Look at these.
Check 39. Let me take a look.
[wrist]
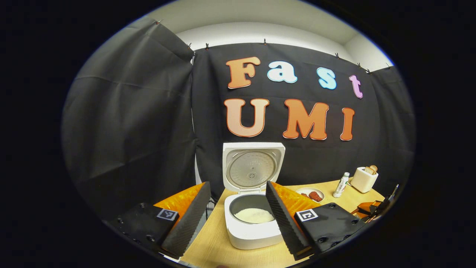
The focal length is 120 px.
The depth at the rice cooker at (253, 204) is 470 mm.
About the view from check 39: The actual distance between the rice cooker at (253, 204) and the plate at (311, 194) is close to 428 mm.
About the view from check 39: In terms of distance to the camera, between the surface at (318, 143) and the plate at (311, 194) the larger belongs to the surface at (318, 143).
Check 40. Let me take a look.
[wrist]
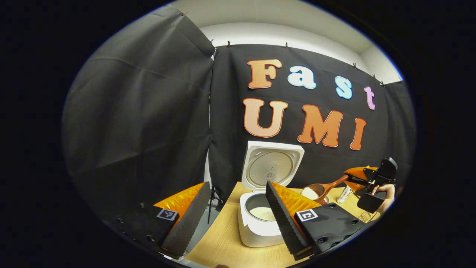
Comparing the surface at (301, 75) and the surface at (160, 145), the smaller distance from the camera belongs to the surface at (160, 145).
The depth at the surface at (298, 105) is 772 mm.
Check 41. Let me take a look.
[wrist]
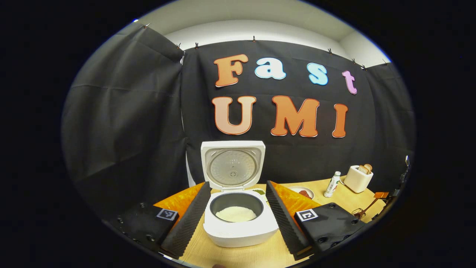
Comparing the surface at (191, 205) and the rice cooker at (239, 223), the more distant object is the rice cooker at (239, 223).
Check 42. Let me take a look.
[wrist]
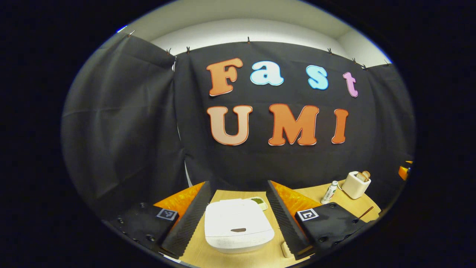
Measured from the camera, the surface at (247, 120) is 809 mm away.
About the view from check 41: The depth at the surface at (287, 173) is 803 mm.
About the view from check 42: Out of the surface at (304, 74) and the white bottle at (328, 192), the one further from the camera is the surface at (304, 74).
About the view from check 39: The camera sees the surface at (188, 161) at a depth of 864 mm.
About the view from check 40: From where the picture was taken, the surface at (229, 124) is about 965 mm away.
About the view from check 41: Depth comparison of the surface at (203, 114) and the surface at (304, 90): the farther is the surface at (203, 114).
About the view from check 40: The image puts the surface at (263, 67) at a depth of 835 mm.
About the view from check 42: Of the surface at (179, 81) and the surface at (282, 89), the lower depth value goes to the surface at (282, 89).
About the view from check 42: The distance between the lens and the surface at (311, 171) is 747 mm.
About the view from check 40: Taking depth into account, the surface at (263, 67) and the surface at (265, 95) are 293 mm apart.
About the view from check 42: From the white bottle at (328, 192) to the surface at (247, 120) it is 773 mm.
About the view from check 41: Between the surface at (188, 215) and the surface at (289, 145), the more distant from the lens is the surface at (289, 145).
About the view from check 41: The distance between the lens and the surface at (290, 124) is 770 mm.
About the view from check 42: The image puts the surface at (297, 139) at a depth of 751 mm.
